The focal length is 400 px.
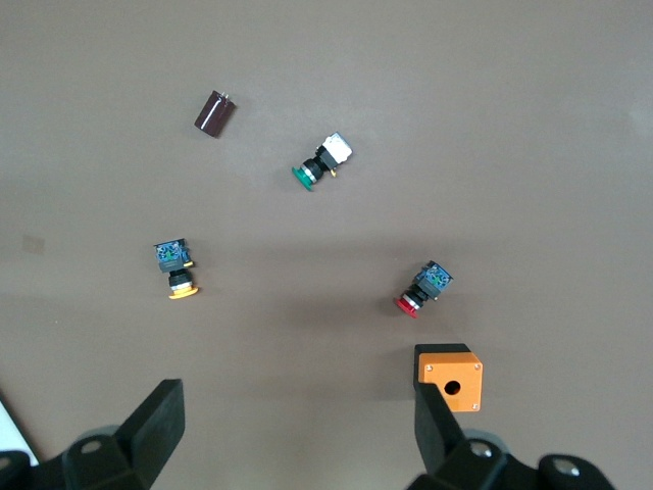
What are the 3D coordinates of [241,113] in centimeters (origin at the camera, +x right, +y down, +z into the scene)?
(-11.6, -17.5, 52.1)

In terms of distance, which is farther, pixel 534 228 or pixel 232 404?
pixel 232 404

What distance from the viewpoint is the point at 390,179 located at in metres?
0.54

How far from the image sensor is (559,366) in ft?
1.91

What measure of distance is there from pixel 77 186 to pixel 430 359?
0.54 meters

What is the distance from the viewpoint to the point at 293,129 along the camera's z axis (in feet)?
1.72

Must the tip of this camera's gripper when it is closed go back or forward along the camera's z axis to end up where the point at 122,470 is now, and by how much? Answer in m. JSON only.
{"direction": "back", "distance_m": 0.064}

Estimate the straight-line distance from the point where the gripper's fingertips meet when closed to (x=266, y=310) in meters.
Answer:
0.41

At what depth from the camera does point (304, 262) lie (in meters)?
0.56

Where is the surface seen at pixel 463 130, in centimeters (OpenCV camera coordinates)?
(17.9, -15.5, 52.3)

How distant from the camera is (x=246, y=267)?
0.56 meters

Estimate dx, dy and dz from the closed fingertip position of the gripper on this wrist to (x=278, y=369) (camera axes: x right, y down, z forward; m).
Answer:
(-0.065, 0.121, 0.420)

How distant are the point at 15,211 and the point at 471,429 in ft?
2.41

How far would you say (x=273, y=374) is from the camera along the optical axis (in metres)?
0.58

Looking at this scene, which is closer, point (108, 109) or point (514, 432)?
point (108, 109)

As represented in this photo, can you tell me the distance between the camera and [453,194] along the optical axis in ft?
1.76

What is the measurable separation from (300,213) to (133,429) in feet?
1.44

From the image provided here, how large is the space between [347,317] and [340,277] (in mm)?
62

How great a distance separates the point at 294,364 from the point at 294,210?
0.23m

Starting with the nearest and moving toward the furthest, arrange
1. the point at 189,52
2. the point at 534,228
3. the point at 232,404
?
1. the point at 189,52
2. the point at 534,228
3. the point at 232,404

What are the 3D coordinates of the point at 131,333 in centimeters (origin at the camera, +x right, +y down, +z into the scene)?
(-29.0, 12.7, 57.5)

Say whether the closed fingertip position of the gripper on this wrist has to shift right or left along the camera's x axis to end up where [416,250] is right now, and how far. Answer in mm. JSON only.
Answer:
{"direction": "right", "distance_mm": 133}

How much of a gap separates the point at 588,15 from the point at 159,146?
0.58 meters

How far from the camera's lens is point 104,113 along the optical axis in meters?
0.52

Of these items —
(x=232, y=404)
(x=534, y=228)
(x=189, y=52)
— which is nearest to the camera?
(x=189, y=52)

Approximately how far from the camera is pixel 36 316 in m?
0.57
